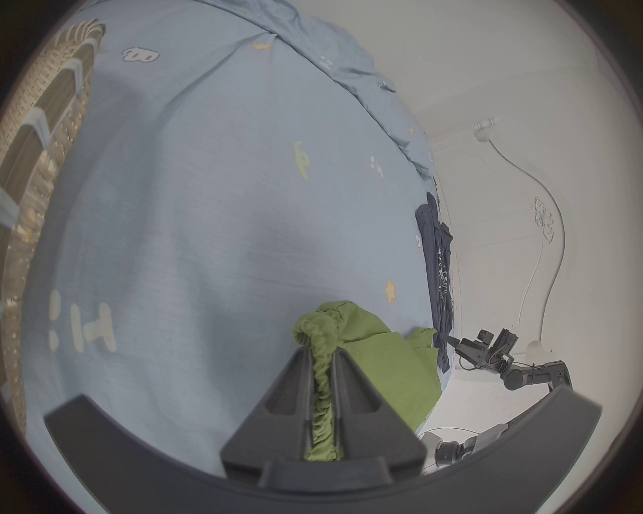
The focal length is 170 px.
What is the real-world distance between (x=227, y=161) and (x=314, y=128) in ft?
0.480

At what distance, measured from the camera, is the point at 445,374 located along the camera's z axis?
0.535 m

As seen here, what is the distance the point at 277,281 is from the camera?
0.135 metres

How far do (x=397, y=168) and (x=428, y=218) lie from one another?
209 millimetres

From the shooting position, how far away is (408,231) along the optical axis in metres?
0.377

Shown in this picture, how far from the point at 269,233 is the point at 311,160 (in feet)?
0.359

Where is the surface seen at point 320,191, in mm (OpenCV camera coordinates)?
(-1, -73, 188)

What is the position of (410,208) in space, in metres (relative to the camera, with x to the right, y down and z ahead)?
(0.238, -0.129, 0.423)

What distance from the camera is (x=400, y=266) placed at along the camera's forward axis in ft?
1.000

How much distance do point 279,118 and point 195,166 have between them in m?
0.119

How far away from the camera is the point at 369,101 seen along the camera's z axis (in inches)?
14.05

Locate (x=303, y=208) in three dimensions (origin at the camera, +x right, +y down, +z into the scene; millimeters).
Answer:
(-18, -48, 166)

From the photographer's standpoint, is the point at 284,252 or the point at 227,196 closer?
the point at 227,196

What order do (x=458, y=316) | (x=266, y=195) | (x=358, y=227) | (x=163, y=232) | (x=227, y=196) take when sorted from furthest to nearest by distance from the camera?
(x=458, y=316), (x=358, y=227), (x=266, y=195), (x=227, y=196), (x=163, y=232)

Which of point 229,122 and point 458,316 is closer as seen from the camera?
point 229,122

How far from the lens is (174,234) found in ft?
0.289

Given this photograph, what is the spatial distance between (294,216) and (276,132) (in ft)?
0.319

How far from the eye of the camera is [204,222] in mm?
103

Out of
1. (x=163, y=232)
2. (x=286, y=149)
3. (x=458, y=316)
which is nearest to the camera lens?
(x=163, y=232)

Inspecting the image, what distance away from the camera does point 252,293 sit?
11.9cm

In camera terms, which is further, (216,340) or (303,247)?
(303,247)

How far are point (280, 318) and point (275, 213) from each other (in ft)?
0.285

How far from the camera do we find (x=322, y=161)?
0.200m
